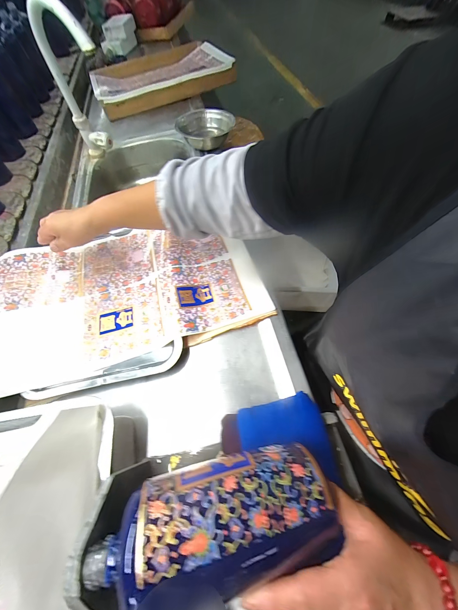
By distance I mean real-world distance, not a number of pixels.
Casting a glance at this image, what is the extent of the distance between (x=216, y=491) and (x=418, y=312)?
0.673 feet

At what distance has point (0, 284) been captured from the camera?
15.91 inches

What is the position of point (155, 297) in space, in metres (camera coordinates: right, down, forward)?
(-0.134, -0.014, 0.392)

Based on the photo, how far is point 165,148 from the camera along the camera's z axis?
2.300 ft

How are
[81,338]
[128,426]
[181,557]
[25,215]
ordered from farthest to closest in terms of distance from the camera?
[25,215]
[81,338]
[128,426]
[181,557]

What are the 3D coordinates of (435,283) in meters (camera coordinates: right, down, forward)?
(0.143, -0.015, 0.149)

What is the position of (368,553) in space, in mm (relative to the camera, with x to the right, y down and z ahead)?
(108, 193, 168)

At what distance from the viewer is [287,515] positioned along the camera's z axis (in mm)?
164

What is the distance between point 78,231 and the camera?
0.343 meters

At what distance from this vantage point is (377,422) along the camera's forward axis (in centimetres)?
17.7

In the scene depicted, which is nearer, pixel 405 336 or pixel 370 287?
pixel 405 336

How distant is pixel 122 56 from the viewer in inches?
50.88

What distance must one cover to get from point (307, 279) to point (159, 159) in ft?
2.634

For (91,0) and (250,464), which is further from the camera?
(91,0)

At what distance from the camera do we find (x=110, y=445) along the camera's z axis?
24.5 cm

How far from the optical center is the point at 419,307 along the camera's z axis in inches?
6.23

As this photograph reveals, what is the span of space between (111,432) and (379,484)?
366 millimetres

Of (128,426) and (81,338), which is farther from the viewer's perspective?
(81,338)

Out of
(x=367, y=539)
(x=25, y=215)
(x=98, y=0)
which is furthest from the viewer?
(x=98, y=0)

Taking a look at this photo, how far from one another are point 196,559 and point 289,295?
82.4 cm

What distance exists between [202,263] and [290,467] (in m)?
0.344

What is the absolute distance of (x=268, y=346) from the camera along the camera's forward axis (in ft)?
1.137

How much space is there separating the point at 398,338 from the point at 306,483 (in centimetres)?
14.0
